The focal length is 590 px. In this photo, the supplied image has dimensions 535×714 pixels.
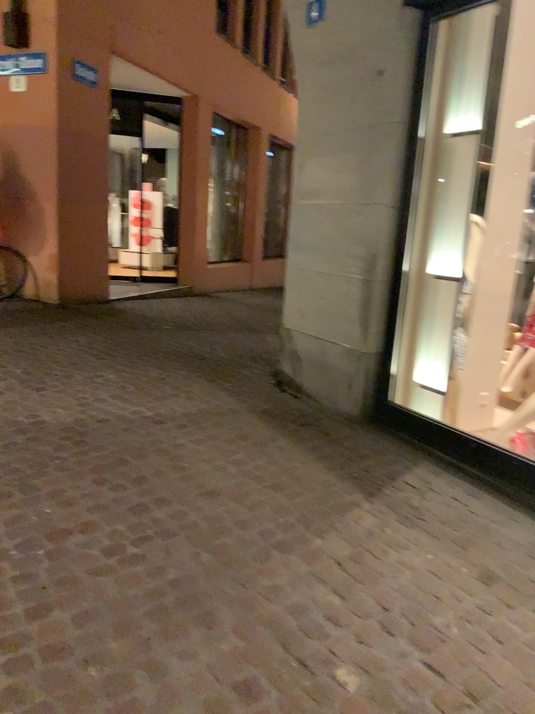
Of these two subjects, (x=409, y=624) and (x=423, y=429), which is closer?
(x=409, y=624)

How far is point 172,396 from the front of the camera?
3.90 metres

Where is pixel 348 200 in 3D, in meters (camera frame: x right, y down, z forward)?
(0.50, -0.91, 3.63)

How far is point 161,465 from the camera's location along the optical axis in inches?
116

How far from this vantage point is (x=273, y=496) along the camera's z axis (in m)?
2.73

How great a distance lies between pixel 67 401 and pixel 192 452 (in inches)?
39.2

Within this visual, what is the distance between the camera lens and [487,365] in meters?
4.24

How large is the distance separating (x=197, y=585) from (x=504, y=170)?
329 centimetres

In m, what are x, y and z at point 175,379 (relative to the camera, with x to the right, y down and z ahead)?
(-0.65, 0.21, 4.20)

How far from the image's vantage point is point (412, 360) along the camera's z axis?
3.80 metres

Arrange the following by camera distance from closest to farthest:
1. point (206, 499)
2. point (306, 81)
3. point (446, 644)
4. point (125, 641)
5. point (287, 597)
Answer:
point (125, 641) < point (446, 644) < point (287, 597) < point (206, 499) < point (306, 81)

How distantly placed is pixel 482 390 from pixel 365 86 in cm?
225

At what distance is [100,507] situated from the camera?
250 cm

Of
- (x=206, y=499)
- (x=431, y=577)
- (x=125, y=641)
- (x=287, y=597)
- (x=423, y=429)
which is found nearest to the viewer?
(x=125, y=641)

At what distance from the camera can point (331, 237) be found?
12.8ft

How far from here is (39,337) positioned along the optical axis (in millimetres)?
4875

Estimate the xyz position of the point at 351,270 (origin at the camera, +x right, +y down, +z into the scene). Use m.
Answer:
(0.53, -0.49, 3.69)

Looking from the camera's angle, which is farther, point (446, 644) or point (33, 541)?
point (33, 541)

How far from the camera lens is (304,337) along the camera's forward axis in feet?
13.5

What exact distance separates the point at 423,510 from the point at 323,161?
7.51ft

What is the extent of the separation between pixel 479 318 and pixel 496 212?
0.73 m

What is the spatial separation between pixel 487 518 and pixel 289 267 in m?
2.09

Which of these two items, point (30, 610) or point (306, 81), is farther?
point (306, 81)
